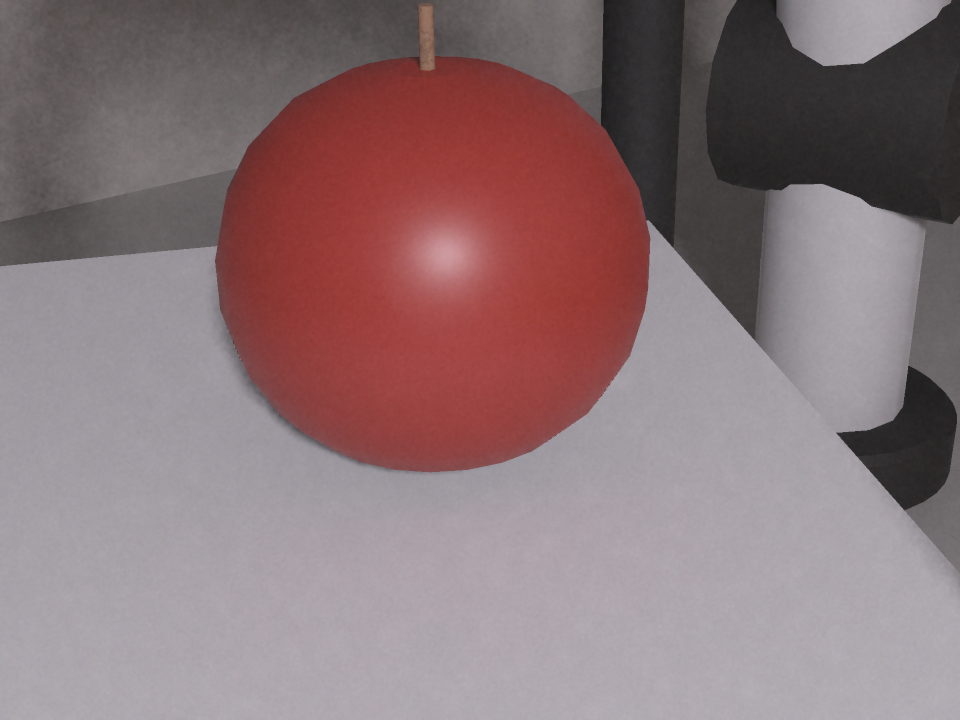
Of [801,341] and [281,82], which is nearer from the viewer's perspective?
[801,341]

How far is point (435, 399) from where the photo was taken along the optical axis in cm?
22.0

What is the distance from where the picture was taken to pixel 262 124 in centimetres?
114.5

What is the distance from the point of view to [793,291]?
2.182ft

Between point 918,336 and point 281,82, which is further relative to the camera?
point 281,82

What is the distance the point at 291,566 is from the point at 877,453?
0.488m

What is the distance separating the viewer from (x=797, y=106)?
61.7cm

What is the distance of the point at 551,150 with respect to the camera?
0.222 m

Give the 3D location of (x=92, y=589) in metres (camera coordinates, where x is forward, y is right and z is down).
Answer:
(0.223, -0.060, 0.035)

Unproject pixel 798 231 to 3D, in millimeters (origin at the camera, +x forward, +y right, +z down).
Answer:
(652, 143, -58)

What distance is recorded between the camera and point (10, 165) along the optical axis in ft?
3.409

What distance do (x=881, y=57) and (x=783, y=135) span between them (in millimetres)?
52

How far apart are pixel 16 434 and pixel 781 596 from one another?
0.141 metres

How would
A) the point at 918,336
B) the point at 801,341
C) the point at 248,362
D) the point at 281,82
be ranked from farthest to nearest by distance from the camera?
1. the point at 281,82
2. the point at 918,336
3. the point at 801,341
4. the point at 248,362

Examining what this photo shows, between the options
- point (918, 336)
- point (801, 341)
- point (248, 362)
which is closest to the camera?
point (248, 362)

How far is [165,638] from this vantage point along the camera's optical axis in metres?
0.211

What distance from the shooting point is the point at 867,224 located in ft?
2.094

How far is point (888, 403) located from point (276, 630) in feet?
1.722

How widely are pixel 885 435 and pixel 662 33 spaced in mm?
391

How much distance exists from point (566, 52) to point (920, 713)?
45.22 inches

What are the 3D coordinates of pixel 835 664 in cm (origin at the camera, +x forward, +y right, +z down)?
(20.4, 5.0, 4.3)

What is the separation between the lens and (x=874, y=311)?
0.658 metres
